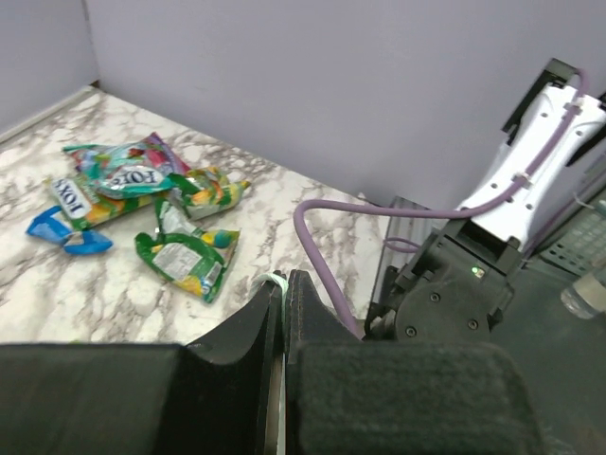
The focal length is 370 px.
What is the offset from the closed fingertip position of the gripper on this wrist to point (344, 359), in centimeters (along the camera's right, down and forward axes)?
(1.0, -0.7, -11.7)

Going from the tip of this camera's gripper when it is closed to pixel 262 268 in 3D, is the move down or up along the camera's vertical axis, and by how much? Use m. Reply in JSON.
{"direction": "down", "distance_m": 0.042}

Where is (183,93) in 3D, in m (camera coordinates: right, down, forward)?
(-0.273, -0.307, 0.817)

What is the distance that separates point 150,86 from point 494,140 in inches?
28.91

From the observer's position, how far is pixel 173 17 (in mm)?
710

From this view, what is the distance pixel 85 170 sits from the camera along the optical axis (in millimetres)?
570

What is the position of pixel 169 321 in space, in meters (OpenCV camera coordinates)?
(-0.194, 0.127, 0.525)

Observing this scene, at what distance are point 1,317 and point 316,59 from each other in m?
0.627

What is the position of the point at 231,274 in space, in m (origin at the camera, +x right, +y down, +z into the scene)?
(-0.121, 0.068, 0.602)

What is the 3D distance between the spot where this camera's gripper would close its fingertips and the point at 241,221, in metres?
0.544

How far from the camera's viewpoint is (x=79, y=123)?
2.430ft

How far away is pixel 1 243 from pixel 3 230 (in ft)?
0.078

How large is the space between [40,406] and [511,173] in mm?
363

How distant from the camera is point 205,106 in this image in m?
0.820

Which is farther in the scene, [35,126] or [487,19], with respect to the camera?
[35,126]

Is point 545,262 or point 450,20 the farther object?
point 545,262

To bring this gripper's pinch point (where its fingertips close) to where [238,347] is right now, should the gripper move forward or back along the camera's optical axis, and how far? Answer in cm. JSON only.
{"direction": "back", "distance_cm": 7.5}

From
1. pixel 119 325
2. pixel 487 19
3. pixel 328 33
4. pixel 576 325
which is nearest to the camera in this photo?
pixel 119 325

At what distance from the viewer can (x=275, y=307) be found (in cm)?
10.3

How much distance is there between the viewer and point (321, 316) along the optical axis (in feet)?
0.311

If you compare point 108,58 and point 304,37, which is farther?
point 108,58

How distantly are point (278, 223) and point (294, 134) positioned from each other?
21.8 centimetres

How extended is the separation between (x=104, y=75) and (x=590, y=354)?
116.6 centimetres

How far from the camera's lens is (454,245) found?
298 mm

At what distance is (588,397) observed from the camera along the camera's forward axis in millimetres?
616

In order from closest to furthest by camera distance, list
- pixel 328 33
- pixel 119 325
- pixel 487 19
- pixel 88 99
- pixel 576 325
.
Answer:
pixel 119 325
pixel 487 19
pixel 328 33
pixel 576 325
pixel 88 99

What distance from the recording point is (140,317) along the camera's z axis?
1.700ft
